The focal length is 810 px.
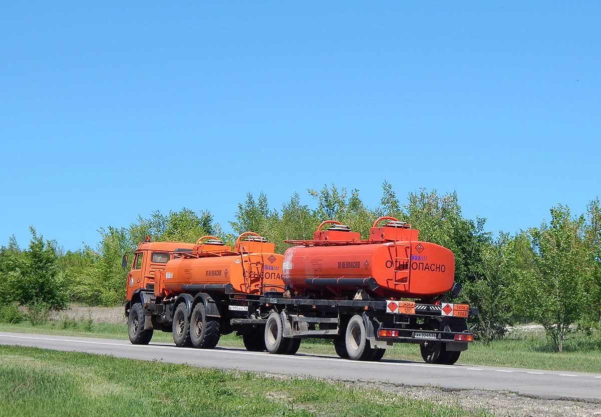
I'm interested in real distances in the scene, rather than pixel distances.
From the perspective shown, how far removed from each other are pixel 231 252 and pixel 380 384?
12744 millimetres

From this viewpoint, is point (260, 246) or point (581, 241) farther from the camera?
point (581, 241)

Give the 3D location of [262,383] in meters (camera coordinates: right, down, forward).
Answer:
(-0.63, 2.89, 13.43)

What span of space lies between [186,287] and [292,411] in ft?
56.1

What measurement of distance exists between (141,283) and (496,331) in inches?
709

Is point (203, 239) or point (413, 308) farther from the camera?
point (203, 239)

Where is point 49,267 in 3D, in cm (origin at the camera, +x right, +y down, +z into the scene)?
(-1747, 412, 5675)

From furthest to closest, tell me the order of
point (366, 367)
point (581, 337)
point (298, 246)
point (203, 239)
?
1. point (581, 337)
2. point (203, 239)
3. point (298, 246)
4. point (366, 367)

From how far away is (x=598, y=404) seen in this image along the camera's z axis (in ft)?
35.0

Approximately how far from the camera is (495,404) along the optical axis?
10992mm

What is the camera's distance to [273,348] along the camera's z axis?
930 inches

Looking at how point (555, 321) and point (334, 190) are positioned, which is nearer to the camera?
point (555, 321)

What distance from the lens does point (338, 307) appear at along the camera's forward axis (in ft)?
70.5

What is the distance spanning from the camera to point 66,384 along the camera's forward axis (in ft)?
40.7

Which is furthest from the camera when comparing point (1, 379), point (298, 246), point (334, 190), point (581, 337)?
point (334, 190)

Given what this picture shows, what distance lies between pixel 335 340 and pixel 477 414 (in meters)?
12.7

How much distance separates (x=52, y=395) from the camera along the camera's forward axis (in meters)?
11.3

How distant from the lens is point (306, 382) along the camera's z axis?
1339cm

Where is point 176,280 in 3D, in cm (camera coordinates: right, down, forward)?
(-426, 248, 2800)

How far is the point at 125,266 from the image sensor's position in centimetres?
2980

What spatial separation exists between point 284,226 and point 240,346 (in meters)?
17.7

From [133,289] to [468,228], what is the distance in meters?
17.9

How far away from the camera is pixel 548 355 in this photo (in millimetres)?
26781
